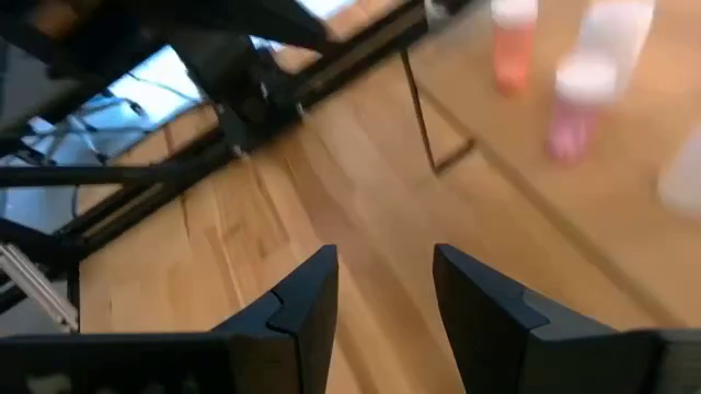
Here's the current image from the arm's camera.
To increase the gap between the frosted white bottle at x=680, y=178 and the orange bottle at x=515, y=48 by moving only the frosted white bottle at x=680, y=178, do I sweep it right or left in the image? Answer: right
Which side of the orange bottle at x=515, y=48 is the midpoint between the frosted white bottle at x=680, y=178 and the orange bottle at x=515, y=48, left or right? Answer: right
